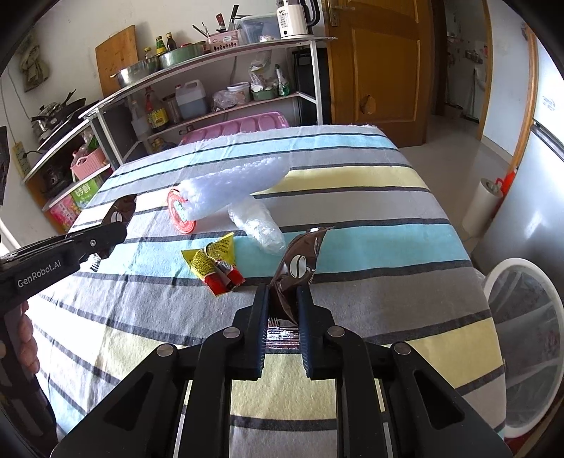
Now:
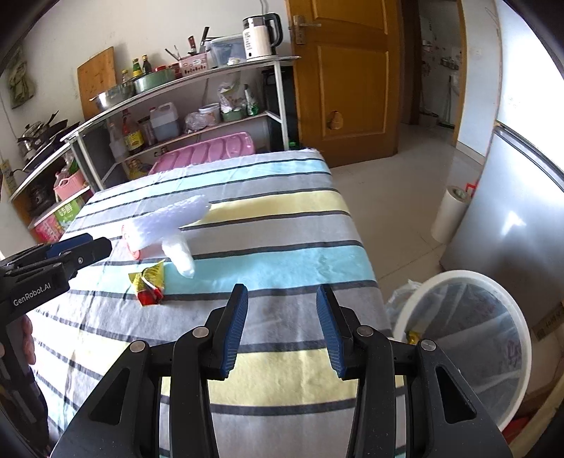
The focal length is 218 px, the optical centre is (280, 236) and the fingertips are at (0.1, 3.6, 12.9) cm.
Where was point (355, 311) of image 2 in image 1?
[461, 293]
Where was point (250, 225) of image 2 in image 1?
[336, 195]
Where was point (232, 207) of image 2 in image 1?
[307, 176]
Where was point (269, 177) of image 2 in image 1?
[339, 148]
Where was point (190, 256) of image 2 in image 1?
[276, 227]
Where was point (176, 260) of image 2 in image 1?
[255, 233]
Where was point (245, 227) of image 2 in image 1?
[331, 197]
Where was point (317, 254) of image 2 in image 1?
[420, 230]
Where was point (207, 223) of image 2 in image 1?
[281, 191]
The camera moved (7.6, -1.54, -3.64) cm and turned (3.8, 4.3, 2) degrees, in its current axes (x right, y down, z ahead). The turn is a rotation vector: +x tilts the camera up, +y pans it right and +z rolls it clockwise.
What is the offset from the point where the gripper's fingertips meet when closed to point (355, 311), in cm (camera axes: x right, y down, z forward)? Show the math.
Same point in image 1: (461, 293)
Lens distortion: too large to triangulate
Depth ≈ 16.7 cm
Right of the camera ≈ 6.3 cm
Down from the camera ≈ 6.2 cm
From the fingertips = (right, down, depth) − fingertips = (6.3, 6.2, 16.7) − (0.1, 3.6, 12.9) = (6.2, 2.6, 3.8) cm
Is that point where the fingertips would close? no
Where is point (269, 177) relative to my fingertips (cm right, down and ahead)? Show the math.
Same point in image 1: (339, 148)
Lens distortion: too large to triangulate
Depth ≈ 33.4 cm
Right of the camera ≈ -1.8 cm
Down from the camera ≈ -9.5 cm
From the fingertips = (right, down, depth) − fingertips = (-1.8, -9.5, 33.4) − (0.1, 3.6, 12.9) = (-1.9, -13.1, 20.5) cm
Is that point where the fingertips would close? no
